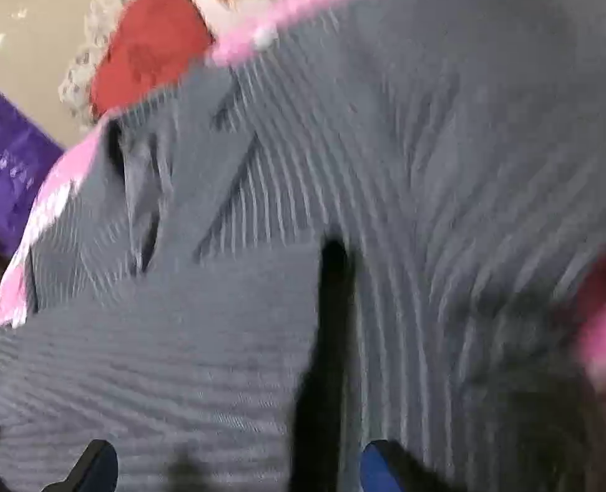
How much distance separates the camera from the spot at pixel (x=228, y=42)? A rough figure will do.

Close to 0.42 meters.

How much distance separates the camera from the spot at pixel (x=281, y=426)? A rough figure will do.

Close to 0.11 meters.

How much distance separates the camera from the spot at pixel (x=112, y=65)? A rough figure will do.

Close to 0.78 meters.

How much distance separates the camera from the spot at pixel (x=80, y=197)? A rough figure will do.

Close to 0.33 meters.

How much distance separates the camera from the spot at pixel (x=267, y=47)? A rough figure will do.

Close to 0.24 meters.

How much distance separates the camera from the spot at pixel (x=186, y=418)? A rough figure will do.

Close to 0.14 meters.

